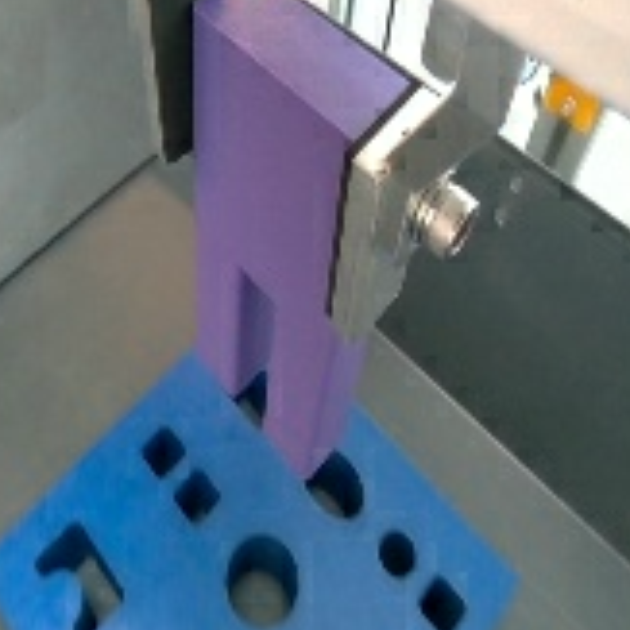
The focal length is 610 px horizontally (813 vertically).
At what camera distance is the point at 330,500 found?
16.95 inches

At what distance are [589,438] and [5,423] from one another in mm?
416

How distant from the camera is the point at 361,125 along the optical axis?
0.117 meters

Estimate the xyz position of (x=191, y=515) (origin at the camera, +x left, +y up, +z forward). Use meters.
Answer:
(0.084, -0.103, 0.402)

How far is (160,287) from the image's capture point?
50.2 cm

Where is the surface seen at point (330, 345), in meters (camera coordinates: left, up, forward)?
(-0.003, -0.006, 0.148)

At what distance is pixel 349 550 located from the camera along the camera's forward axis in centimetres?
36.6

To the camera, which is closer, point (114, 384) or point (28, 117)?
point (114, 384)

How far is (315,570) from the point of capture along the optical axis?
358 millimetres

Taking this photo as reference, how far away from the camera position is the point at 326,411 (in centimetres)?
16.6

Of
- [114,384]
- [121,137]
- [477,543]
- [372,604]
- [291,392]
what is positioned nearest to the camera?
[291,392]

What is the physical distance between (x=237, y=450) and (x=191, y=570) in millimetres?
66

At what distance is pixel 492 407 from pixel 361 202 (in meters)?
0.379

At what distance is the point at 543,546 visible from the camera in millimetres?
438

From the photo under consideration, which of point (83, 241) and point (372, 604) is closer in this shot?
point (372, 604)

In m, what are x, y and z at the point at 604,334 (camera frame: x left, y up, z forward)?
(-0.181, -0.009, 0.403)

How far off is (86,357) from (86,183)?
13.6 cm

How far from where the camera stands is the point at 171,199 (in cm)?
54.9

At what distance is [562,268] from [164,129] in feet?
1.072

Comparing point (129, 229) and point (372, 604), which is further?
point (129, 229)

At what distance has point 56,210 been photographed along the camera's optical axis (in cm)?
51.0

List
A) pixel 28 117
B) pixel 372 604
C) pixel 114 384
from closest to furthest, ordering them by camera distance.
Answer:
pixel 372 604 → pixel 114 384 → pixel 28 117

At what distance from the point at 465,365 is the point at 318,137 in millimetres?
371
